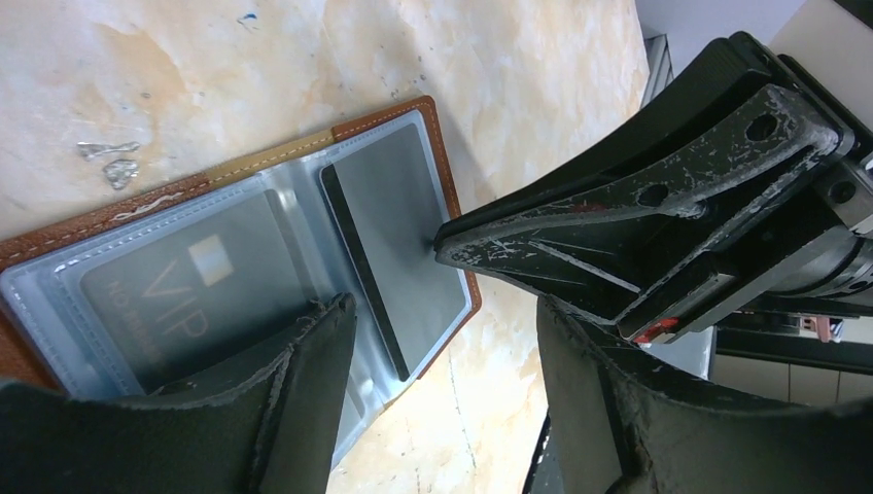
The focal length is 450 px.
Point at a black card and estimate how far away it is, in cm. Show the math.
Location: (198, 293)
Edges: (110, 336), (294, 252)
Size in pixels = √((294 - 110)² + (336 - 252)²) = 202 px
Actual size ≈ 5.1 cm
Depth = focal length × actual size / size in pixels = 450 × 5.1 / 202 = 11.4 cm
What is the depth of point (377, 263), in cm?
16.4
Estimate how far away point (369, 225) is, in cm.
16.0
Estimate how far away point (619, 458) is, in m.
0.078
